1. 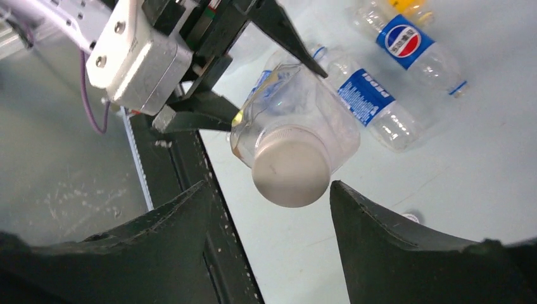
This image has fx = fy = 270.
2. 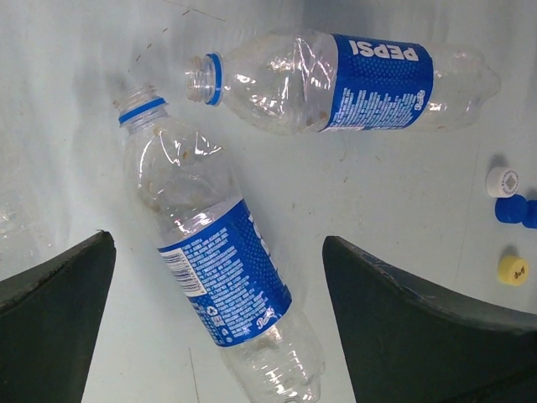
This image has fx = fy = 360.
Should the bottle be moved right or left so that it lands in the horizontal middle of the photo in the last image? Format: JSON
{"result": "right"}
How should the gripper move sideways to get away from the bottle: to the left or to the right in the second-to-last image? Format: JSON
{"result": "left"}
